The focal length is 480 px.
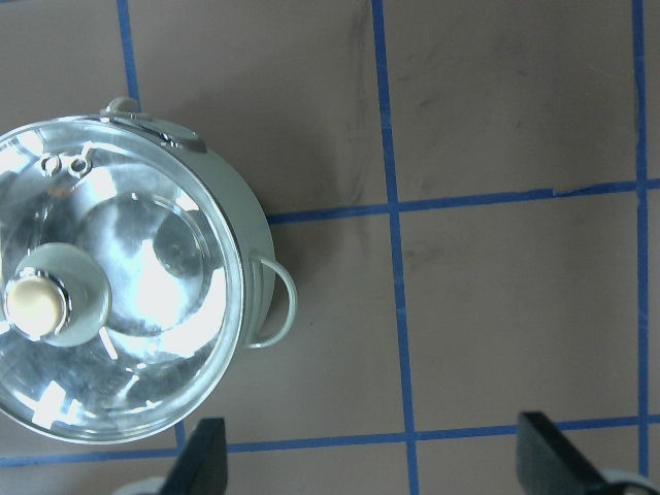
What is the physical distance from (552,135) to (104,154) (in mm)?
392

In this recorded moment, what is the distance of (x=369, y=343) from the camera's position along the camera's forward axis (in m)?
0.49

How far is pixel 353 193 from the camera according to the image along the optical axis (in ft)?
1.54

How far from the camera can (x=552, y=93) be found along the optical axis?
447mm

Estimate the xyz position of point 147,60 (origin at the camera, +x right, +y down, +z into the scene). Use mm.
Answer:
(-182, -178, 461)

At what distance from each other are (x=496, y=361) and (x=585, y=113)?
0.26 metres

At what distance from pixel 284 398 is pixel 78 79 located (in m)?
0.38

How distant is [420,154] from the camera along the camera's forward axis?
1.513ft

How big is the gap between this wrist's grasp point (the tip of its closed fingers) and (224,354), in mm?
217

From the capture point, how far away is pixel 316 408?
50.3 cm

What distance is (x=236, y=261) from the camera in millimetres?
349

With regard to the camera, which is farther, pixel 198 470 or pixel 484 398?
pixel 484 398

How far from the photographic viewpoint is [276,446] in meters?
0.51

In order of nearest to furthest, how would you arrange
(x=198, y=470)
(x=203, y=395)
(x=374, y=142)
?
(x=198, y=470) < (x=203, y=395) < (x=374, y=142)

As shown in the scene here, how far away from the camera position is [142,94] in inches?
18.32

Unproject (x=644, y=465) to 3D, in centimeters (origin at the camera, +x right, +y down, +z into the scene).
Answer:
(32.2, 23.2, 49.4)

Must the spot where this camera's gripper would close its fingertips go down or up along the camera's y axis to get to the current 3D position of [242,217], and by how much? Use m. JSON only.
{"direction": "up", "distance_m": 0.082}

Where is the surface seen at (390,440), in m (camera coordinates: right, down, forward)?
(0.057, 0.208, 0.503)

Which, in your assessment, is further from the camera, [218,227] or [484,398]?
[484,398]

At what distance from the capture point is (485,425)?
19.54 inches

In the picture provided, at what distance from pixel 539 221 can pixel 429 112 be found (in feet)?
0.49

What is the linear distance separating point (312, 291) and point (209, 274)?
0.13 meters

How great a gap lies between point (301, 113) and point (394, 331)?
0.774ft

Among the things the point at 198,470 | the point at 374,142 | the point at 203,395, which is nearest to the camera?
the point at 198,470

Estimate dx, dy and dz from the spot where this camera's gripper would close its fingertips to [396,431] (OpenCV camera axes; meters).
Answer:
(0.053, 0.137, 0.342)

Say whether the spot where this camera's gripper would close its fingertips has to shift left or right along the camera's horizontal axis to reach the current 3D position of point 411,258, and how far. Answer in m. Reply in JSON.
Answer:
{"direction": "right", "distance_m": 0.065}
